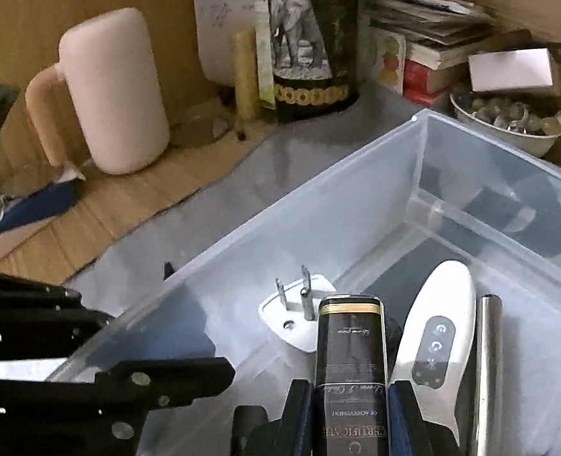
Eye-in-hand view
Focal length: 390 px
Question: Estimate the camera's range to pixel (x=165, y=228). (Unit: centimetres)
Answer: 28.0 centimetres

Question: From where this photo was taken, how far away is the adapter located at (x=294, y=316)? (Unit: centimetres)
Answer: 17.3 centimetres

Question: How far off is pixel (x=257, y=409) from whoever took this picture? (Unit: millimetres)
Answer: 164 millimetres

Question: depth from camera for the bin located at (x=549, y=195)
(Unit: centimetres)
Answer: 17.2 centimetres

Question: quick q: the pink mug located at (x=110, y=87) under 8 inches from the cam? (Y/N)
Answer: N

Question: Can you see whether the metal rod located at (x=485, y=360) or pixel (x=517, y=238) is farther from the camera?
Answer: pixel (x=517, y=238)

